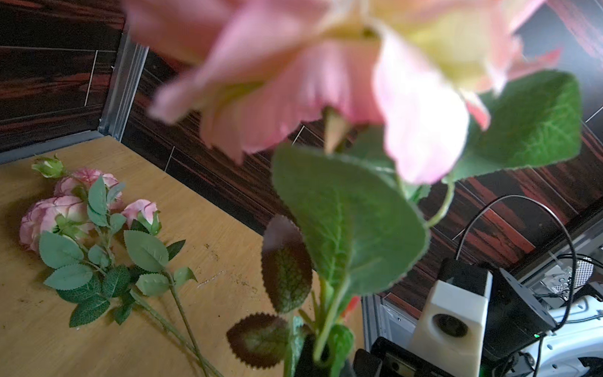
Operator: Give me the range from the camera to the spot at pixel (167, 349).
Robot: 13.5 inches or so.
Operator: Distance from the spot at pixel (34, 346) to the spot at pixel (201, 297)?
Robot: It comes to 7.3 inches.
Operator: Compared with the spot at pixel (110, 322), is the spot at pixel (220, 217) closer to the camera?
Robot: no
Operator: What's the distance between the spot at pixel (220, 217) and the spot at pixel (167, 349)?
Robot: Approximately 11.1 inches.
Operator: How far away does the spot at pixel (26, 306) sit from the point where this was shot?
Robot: That's 11.9 inches.
